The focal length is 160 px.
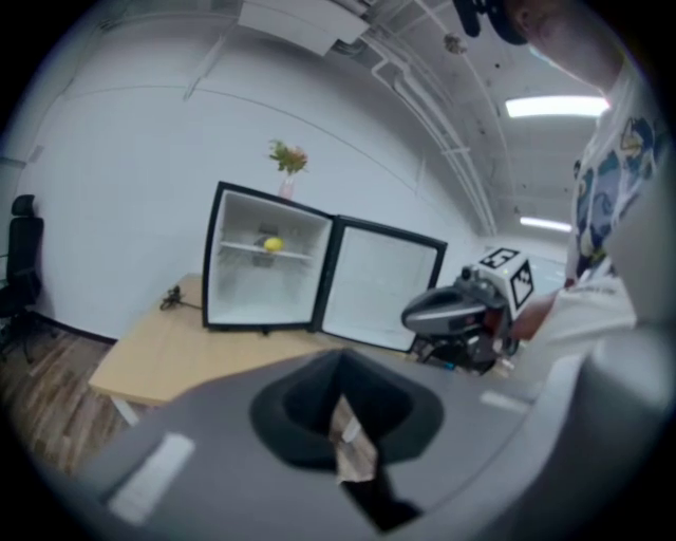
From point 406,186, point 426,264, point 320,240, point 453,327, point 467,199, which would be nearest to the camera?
point 453,327

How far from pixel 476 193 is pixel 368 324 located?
130.36 inches

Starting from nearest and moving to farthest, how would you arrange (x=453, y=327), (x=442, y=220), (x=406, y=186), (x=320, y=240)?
(x=453, y=327)
(x=320, y=240)
(x=406, y=186)
(x=442, y=220)

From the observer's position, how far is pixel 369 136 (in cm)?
139.5

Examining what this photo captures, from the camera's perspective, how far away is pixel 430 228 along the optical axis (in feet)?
7.47

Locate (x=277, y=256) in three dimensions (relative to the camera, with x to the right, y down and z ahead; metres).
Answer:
(-0.289, -0.064, 0.706)

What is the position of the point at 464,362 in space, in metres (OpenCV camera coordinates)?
(0.752, 0.563, 0.738)

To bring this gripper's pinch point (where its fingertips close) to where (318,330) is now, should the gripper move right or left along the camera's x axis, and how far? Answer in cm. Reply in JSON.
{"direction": "left", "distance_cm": 8.8}

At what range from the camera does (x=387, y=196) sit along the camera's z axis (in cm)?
167.1

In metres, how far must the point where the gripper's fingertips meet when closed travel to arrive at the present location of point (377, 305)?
0.49

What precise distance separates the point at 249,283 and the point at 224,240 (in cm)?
21.7

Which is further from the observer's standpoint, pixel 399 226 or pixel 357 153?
pixel 399 226

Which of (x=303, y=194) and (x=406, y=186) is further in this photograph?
(x=406, y=186)

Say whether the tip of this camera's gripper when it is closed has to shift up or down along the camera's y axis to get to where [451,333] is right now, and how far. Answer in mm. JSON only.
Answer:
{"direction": "down", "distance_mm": 26}

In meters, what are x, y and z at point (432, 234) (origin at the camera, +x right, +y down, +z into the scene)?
(1.499, -0.584, 2.336)

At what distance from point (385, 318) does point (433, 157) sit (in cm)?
280.1

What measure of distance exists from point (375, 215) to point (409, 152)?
1.12 metres

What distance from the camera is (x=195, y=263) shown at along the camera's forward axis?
2.913 ft

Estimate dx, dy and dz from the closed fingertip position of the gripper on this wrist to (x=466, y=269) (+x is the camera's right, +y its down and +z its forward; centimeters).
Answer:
(18.3, -5.4, 9.5)

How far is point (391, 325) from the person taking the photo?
0.57 metres

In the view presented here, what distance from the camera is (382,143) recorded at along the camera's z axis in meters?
1.50

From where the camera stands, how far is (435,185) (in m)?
2.17

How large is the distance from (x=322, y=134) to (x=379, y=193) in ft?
2.71

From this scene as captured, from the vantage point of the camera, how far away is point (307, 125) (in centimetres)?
107.2

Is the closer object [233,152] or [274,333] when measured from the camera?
[274,333]

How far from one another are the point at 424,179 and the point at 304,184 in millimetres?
1825

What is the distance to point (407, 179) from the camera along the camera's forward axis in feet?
5.91
